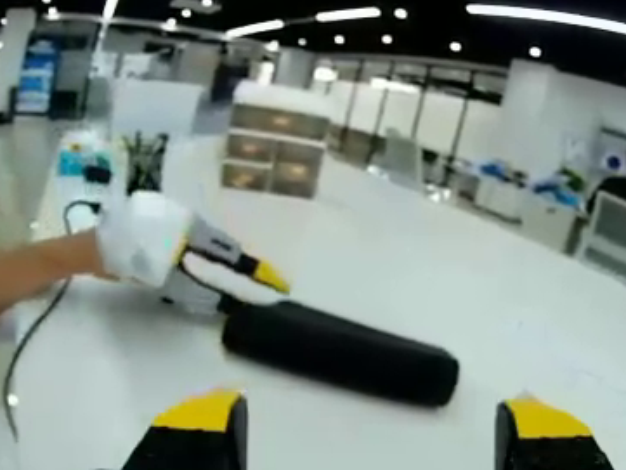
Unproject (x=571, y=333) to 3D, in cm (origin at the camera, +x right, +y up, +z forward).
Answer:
(38.7, -15.6, 44.4)

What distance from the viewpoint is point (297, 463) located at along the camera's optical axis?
224mm

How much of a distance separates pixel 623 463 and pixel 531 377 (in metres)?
0.157

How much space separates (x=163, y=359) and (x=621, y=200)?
2.289 meters

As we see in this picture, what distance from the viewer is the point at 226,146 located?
2.605 ft

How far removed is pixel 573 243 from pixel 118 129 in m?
2.755

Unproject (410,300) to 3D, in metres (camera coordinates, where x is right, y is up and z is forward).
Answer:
(0.132, -0.092, 0.488)

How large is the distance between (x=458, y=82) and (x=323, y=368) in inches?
214.71

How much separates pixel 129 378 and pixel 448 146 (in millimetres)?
5423

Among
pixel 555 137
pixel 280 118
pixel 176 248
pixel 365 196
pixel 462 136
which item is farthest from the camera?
pixel 462 136

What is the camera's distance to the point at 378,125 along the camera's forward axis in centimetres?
538.8

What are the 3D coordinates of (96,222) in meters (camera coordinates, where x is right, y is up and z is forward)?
(-0.364, 0.019, 0.536)

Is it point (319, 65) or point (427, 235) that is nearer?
point (427, 235)

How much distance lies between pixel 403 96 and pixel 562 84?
2394 mm

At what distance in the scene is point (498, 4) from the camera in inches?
122.30

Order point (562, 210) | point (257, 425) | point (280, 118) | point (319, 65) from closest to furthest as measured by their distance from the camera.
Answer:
point (257, 425)
point (280, 118)
point (562, 210)
point (319, 65)

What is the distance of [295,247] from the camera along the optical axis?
0.598 m

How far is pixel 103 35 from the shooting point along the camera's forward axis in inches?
188.59

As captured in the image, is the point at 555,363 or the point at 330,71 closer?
the point at 555,363

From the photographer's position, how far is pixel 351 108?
555.5 centimetres

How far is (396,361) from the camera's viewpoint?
0.299 meters

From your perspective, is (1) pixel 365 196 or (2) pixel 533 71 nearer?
(1) pixel 365 196

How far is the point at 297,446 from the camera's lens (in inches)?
9.45
